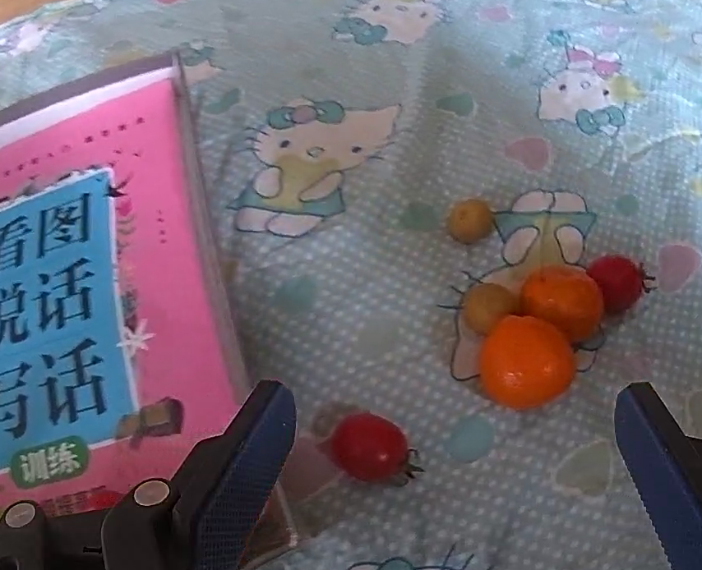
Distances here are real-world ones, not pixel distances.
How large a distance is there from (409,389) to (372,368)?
20mm

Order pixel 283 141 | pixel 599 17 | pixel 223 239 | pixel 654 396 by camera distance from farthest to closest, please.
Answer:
pixel 599 17
pixel 283 141
pixel 223 239
pixel 654 396

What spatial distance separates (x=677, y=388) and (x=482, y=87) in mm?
241

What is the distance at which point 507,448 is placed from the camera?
0.213 metres

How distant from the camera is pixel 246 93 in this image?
1.082ft

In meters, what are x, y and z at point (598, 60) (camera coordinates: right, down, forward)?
(0.198, -0.187, 0.353)

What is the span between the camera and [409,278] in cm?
25.9

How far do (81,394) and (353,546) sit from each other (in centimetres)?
14.4

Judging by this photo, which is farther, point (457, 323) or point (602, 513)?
point (457, 323)

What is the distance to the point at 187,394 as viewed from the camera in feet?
0.725

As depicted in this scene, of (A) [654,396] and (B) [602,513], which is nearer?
(A) [654,396]

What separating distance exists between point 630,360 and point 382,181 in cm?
16.8

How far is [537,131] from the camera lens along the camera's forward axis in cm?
31.2

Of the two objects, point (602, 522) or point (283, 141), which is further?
point (283, 141)

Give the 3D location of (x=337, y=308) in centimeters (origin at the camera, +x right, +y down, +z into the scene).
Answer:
(-0.7, 1.1, 24.9)

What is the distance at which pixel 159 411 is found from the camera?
21.7cm

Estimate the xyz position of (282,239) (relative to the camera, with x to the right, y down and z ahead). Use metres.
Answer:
(-0.037, -0.024, 0.268)

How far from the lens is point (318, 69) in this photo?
1.128 feet

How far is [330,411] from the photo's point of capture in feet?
0.739

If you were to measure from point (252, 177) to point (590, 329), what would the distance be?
0.670 ft

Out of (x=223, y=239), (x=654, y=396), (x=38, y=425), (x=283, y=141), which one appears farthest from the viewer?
(x=283, y=141)

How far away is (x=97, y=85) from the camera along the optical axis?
0.981ft

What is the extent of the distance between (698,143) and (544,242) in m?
0.173
